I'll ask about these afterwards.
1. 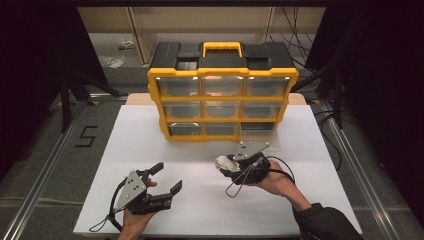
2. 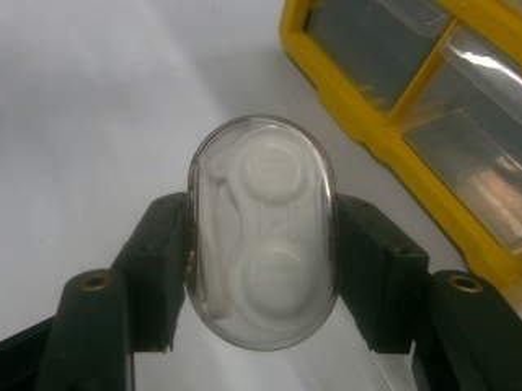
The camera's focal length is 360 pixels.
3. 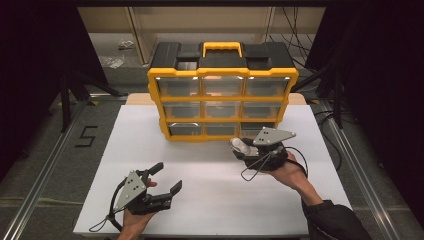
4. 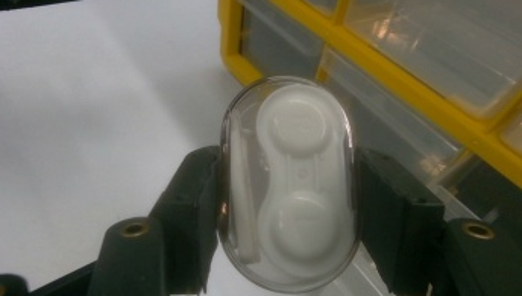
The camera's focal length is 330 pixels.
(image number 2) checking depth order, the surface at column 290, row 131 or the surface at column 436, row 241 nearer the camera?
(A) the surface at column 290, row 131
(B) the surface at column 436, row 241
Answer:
A
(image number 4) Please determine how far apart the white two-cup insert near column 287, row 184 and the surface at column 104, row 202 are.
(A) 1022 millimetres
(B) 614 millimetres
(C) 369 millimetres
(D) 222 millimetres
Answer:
D
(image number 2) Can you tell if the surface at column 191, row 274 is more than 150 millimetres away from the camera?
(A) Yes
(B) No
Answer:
B
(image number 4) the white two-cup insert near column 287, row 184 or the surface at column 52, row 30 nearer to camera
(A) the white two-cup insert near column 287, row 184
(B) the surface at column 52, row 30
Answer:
A
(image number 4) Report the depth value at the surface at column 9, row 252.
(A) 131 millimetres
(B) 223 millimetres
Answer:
B
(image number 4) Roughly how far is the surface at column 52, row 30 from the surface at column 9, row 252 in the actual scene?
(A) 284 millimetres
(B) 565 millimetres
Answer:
A
